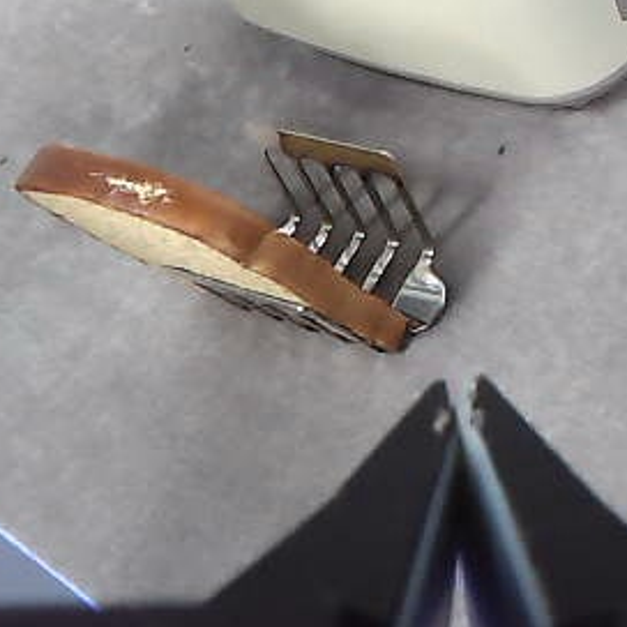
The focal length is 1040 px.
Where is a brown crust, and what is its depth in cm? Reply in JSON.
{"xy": [132, 187], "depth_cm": 34.9}
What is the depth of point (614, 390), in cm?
40.5
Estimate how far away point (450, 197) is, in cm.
47.8
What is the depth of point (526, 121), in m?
0.485
